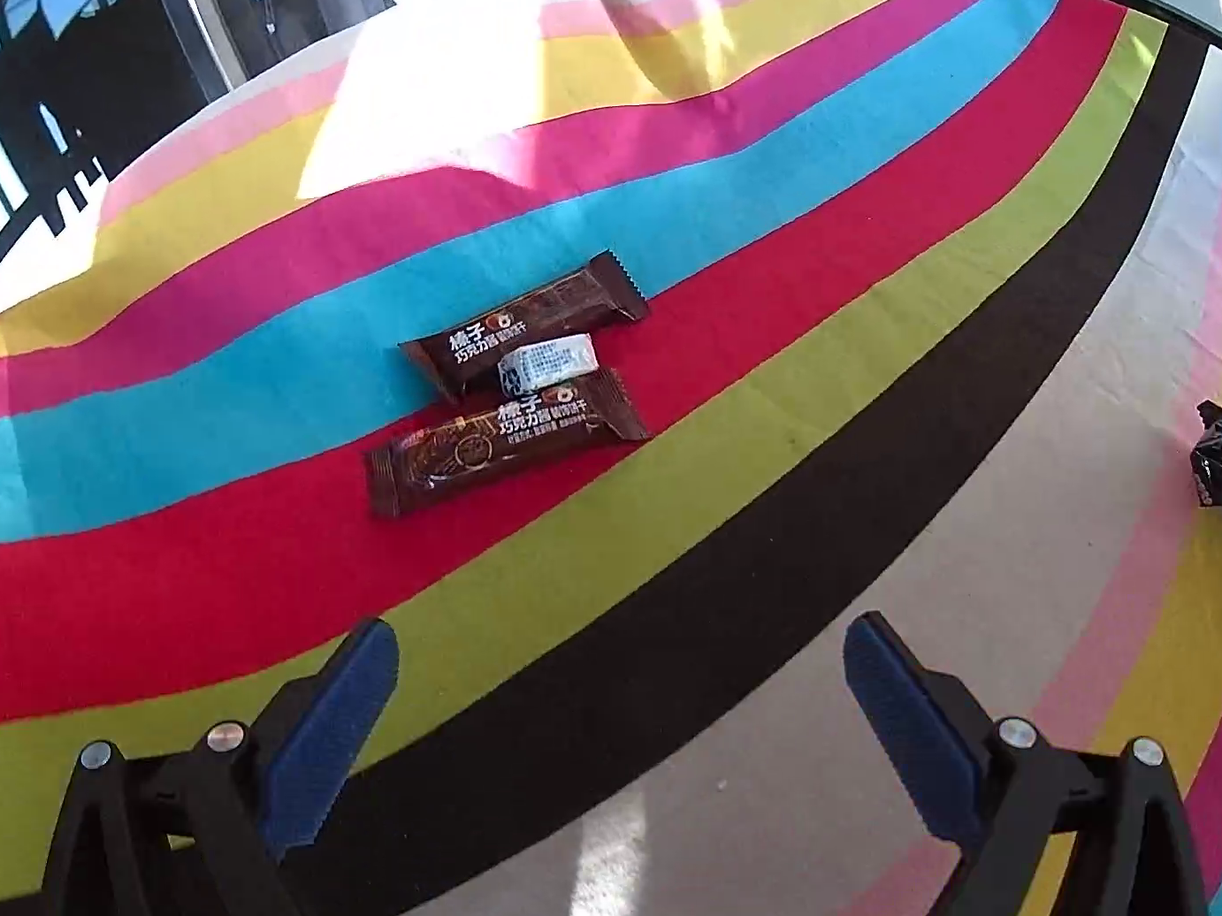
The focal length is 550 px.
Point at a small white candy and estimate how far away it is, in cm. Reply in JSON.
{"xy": [548, 361], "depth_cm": 18.7}
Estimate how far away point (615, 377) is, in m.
0.20
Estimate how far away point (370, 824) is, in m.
0.12
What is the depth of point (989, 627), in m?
0.12
